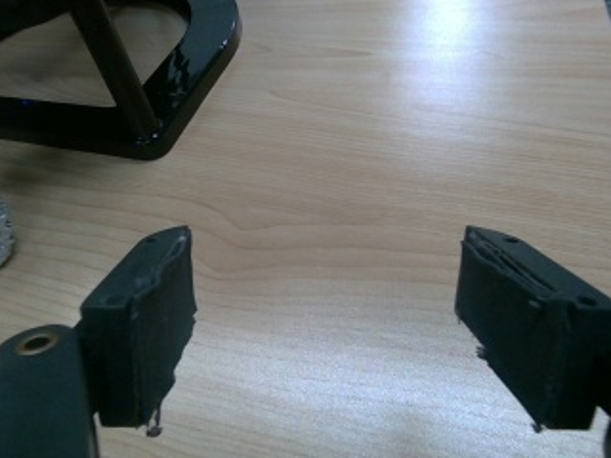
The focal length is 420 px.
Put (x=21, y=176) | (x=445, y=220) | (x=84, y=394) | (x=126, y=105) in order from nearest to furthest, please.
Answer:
(x=84, y=394) → (x=445, y=220) → (x=126, y=105) → (x=21, y=176)

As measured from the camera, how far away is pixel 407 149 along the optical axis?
0.761ft

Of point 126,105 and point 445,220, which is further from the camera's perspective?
point 126,105

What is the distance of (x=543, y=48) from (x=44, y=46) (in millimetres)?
380

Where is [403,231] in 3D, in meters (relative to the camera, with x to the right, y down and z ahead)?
(0.047, 0.001, 0.200)

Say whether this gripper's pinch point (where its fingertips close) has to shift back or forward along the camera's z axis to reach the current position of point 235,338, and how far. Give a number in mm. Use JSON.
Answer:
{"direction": "forward", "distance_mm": 62}

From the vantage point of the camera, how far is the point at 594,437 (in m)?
0.132

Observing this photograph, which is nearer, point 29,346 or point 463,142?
point 29,346

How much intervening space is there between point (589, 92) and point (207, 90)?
0.234 m

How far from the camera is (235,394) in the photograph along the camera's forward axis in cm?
16.2

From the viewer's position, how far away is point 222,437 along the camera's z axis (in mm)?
153

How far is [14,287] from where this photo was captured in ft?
0.650

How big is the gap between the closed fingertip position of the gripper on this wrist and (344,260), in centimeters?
8.3

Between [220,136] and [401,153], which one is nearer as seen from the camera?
[401,153]

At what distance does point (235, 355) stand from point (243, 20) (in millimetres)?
274

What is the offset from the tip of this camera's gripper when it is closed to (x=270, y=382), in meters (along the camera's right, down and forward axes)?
(-0.018, 0.054, 0.051)

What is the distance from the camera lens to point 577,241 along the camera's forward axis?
191mm

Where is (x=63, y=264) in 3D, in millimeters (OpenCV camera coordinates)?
(-122, 18, 204)

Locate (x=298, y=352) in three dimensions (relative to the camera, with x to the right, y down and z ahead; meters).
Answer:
(-0.003, 0.050, 0.170)

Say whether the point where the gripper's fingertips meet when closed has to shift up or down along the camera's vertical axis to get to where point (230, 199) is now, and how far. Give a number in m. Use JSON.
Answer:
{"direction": "up", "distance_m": 0.022}

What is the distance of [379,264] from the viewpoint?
0.191 meters

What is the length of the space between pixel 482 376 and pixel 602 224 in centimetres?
9.7

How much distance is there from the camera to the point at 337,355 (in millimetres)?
168

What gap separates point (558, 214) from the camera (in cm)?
19.9

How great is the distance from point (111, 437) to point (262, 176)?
5.54 inches

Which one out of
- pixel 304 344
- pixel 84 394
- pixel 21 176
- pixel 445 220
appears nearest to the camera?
pixel 84 394
